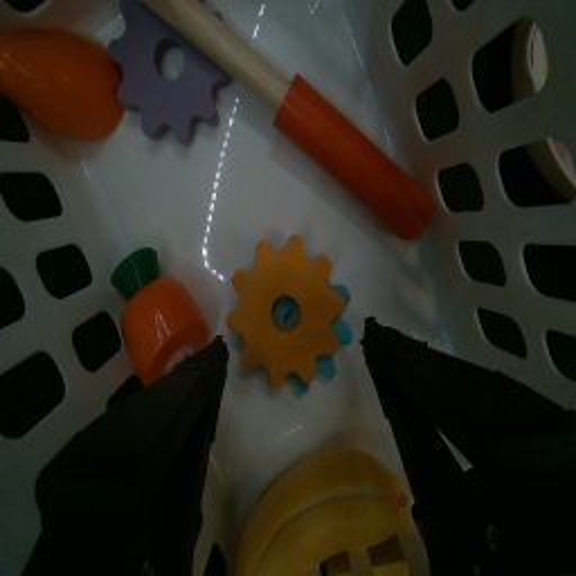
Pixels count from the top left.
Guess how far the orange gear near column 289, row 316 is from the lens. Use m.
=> Roughly 0.174 m
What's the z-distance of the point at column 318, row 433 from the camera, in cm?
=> Roughly 19.8 cm
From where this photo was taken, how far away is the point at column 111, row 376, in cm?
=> Roughly 15.2 cm
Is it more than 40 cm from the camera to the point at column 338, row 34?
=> No
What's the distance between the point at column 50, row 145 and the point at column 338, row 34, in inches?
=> Roughly 5.6 in
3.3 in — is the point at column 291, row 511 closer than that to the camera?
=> No
